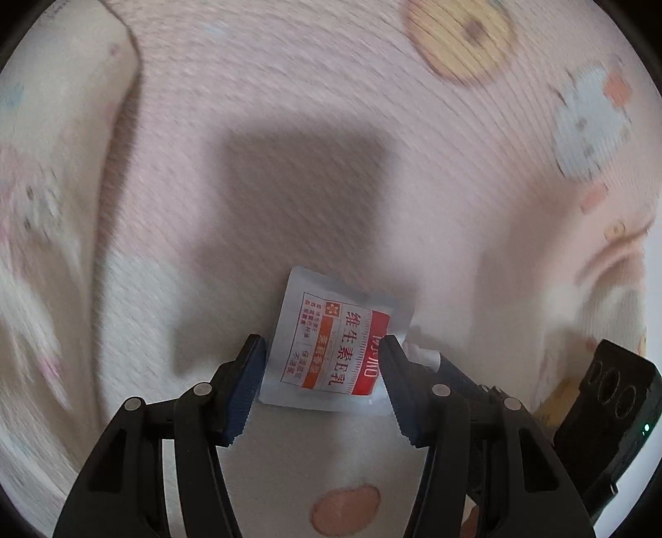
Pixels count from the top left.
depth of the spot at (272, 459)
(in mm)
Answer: That's 107 mm.
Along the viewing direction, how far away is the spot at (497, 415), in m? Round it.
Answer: 0.06 m or so.
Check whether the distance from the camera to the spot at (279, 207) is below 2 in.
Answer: no
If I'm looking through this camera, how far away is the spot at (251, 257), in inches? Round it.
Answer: About 4 in.
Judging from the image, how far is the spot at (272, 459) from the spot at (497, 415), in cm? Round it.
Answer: Approximately 11 cm.
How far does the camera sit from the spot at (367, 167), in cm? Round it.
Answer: 11 cm or so.
